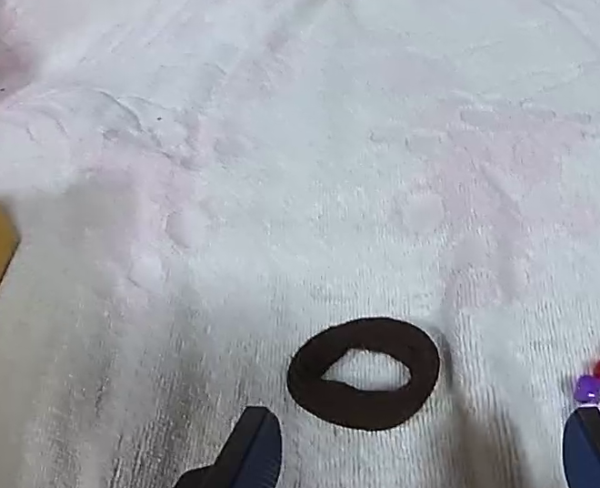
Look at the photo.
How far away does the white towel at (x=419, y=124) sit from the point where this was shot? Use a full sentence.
From where the picture was taken, the white towel at (x=419, y=124) is about 25.6 centimetres away.

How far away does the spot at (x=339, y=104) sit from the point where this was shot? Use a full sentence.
From where the picture was taken, the spot at (x=339, y=104) is about 28.4 centimetres away.

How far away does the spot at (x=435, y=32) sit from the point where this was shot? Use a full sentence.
From where the picture was taken, the spot at (x=435, y=32) is about 33.5 centimetres away.

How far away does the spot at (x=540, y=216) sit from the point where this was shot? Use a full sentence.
From where the picture was taken, the spot at (x=540, y=216) is about 20.3 centimetres away.

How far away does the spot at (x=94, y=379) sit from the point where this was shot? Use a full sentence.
From where the picture was taken, the spot at (x=94, y=379) is about 19.5 centimetres away.

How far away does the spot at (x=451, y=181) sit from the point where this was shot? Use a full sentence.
From where the picture was taken, the spot at (x=451, y=181) is about 22.5 centimetres away.

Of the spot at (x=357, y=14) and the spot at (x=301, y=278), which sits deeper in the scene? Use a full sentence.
When the spot at (x=357, y=14) and the spot at (x=301, y=278) are compared by camera distance, the farther is the spot at (x=357, y=14).

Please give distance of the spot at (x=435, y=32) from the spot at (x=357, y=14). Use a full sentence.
Taking depth into account, the spot at (x=435, y=32) and the spot at (x=357, y=14) are 6.8 centimetres apart.

